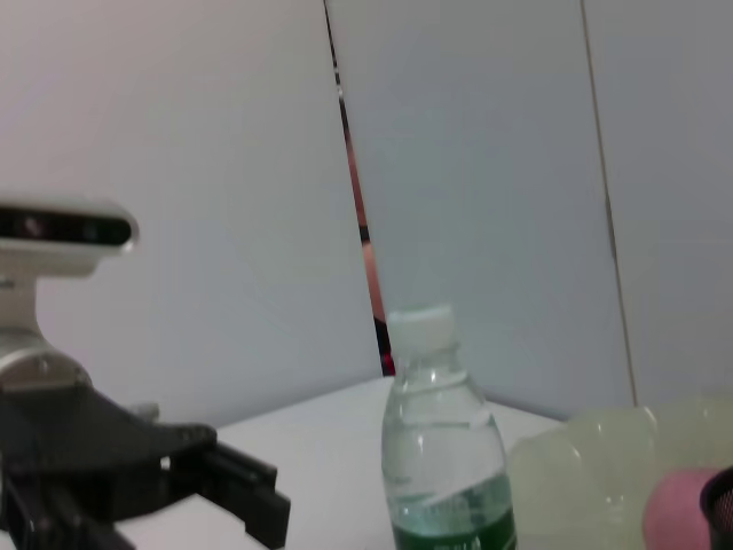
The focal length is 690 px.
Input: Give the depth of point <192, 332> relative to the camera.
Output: 80.9 centimeters from the camera.
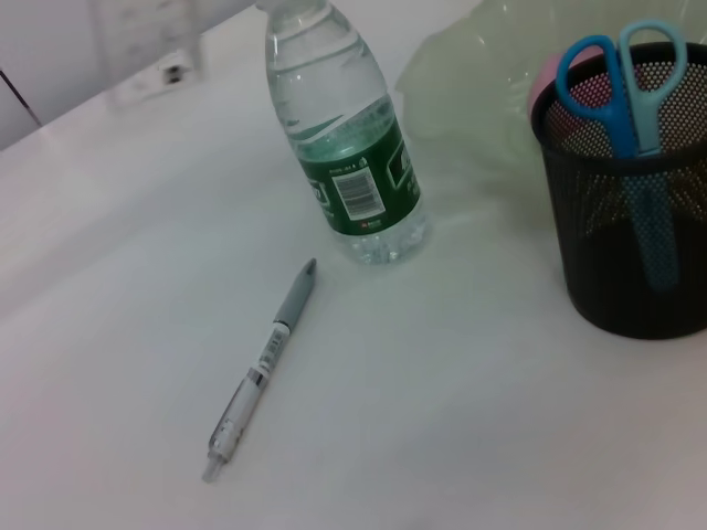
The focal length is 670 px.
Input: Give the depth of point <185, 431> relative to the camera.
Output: 35.8 centimeters from the camera.
